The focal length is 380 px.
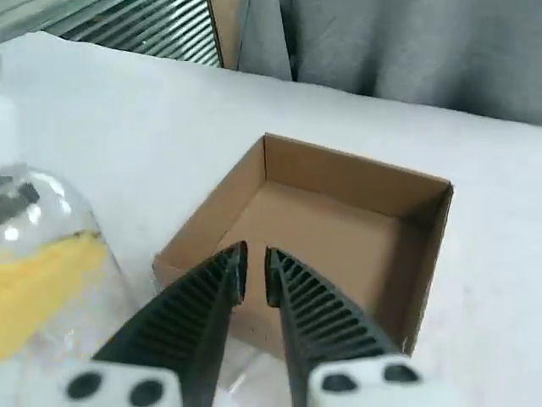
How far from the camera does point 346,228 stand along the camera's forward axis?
0.316 metres

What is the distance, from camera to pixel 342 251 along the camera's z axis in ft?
0.987

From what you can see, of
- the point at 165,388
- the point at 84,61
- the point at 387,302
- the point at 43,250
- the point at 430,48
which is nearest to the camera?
the point at 165,388

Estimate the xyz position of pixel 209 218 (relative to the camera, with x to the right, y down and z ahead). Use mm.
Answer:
(-53, 11, 290)

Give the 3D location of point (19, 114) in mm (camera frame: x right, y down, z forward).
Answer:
(-323, -110, 474)

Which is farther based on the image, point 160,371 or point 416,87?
point 416,87

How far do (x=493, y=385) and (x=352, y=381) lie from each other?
0.207 meters

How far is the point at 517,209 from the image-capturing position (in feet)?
1.044

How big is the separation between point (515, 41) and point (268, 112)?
0.249 m

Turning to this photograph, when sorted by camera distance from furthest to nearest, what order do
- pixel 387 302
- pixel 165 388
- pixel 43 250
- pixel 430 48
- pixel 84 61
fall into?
1. pixel 84 61
2. pixel 430 48
3. pixel 387 302
4. pixel 43 250
5. pixel 165 388

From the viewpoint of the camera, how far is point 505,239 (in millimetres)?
299

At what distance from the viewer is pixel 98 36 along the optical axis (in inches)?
30.40

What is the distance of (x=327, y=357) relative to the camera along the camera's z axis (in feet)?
0.276

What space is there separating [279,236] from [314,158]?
71mm

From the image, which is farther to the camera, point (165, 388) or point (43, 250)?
point (43, 250)

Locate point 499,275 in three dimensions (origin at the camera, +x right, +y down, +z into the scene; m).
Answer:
(0.159, 0.052, 0.278)

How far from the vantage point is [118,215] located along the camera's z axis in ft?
1.145

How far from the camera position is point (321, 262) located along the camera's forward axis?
295 mm

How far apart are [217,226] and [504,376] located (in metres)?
0.218

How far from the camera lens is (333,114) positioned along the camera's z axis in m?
0.430

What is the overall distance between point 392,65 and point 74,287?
383 mm

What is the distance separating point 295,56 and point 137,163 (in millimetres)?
225
